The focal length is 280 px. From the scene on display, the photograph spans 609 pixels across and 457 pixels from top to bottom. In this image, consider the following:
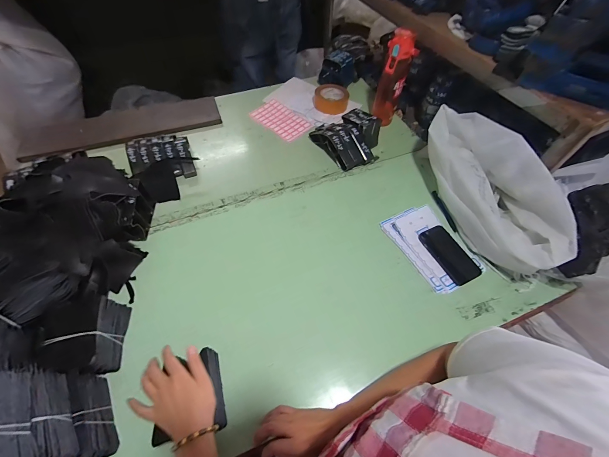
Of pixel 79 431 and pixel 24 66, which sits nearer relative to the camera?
pixel 79 431

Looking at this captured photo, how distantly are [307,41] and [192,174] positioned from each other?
0.976m

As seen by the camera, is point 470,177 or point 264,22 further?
point 264,22

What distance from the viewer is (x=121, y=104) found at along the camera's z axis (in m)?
1.686

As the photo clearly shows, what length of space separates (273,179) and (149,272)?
412 millimetres

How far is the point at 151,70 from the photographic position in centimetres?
172.5

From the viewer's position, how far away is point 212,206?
750 mm

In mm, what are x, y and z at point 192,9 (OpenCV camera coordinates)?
(-607, -1179, 1487)

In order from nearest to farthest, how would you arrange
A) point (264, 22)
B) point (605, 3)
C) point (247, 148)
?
point (605, 3) < point (247, 148) < point (264, 22)

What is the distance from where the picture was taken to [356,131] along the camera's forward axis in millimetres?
818

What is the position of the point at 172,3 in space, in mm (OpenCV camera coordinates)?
(-704, -1201, 1474)

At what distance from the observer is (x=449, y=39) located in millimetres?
744

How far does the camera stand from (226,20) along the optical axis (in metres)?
1.098

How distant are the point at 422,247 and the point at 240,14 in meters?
1.104

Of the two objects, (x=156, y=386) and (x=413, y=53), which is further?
(x=413, y=53)

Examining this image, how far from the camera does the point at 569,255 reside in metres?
0.526

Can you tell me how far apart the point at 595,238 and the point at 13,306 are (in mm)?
1052

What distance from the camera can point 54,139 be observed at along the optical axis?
2.970 feet

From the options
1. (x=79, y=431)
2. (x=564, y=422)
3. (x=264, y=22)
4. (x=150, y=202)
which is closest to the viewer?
(x=564, y=422)

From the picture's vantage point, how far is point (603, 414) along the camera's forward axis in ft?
0.615

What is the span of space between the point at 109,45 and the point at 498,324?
2.218m

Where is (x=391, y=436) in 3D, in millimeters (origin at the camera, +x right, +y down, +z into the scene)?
(83, 199, 265)

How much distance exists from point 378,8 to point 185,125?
768 millimetres
